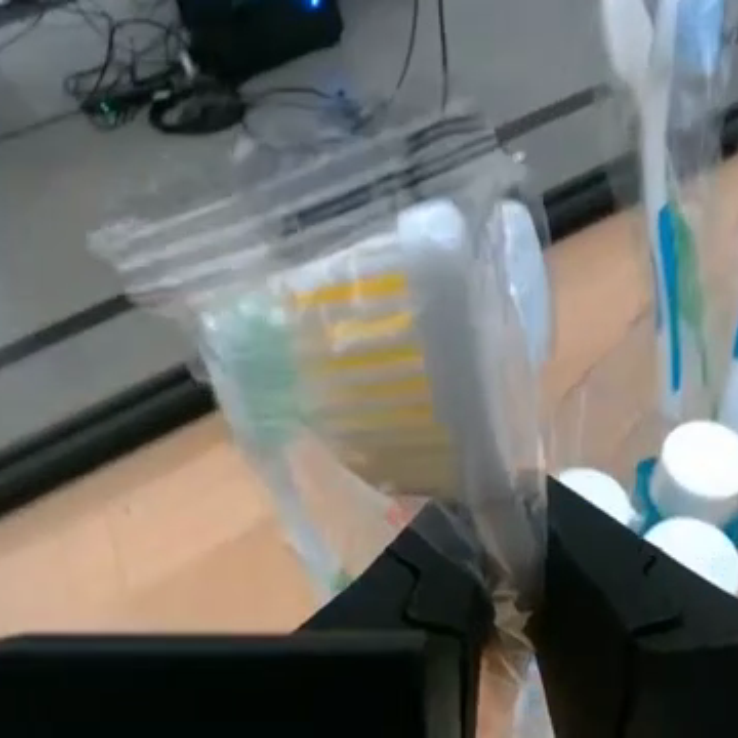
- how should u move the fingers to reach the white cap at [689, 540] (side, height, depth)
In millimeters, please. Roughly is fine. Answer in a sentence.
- Measured from the fingertips in the gripper frame, the white cap at [689, 540] lies 48 mm to the right, 32 mm down and 33 mm forward.
